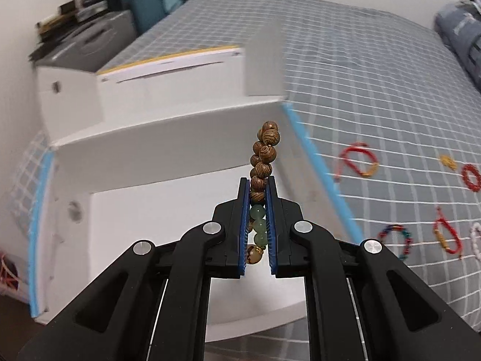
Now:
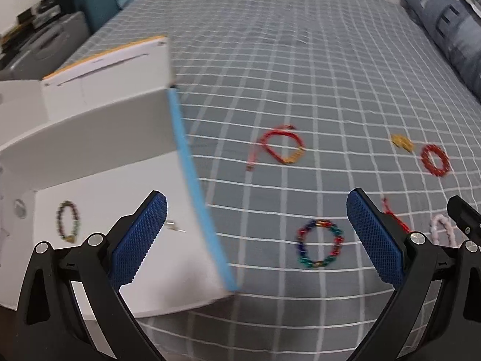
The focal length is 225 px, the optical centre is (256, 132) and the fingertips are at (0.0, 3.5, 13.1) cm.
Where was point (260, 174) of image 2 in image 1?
[346, 185]
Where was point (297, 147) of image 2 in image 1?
[372, 162]
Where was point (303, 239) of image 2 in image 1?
[383, 240]
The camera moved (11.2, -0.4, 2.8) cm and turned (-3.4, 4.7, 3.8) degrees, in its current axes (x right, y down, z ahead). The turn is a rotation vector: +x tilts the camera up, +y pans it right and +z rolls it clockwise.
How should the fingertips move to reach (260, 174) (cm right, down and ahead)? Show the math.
Match in image 1: (346, 185)
Lens distortion: too large to triangulate
Depth by eye ≈ 31.4 cm
Right of the camera = (x - centre x) × depth / focal length = (260 - 256) × 31.4 / 225 = 0.6 cm
Down from the camera = (y - centre y) × depth / focal length = (174 - 132) × 31.4 / 225 = 5.9 cm
Offset = (right, down, depth) - fingertips = (0.6, 5.9, 31.4) - (0.0, 3.5, 13.1) = (0.6, 2.4, 18.3) cm
Would closing now pinch that exact spot? no
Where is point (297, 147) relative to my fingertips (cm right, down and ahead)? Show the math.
Match in image 1: (372, 162)
Lens distortion: too large to triangulate
Depth by eye ≈ 34.8 cm
Right of the camera ≈ 6.5 cm
Down from the camera ≈ 2.3 cm
Offset = (right, down, depth) - fingertips = (6.5, 2.3, 34.8) - (0.0, 3.5, 13.1) = (6.5, -1.2, 21.7) cm
Would closing now pinch that exact spot? no
